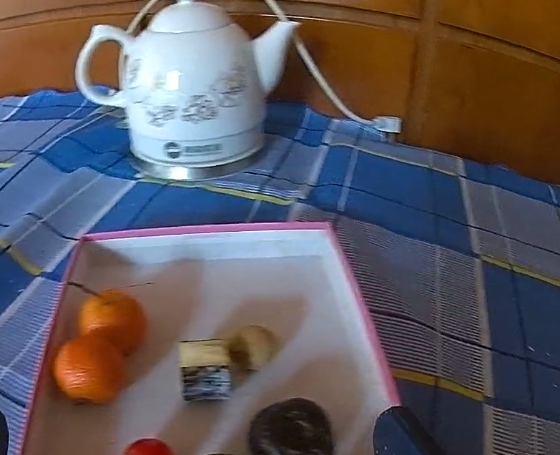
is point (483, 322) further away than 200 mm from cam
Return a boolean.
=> true
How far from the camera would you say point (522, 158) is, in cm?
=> Estimated at 54.7 cm.
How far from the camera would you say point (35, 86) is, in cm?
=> Roughly 66.3 cm.
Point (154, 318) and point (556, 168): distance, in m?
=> approx 0.570 m
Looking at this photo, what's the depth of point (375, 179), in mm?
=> I'd say 457 mm.
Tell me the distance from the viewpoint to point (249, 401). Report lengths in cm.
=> The camera is 23.2 cm from point (249, 401).
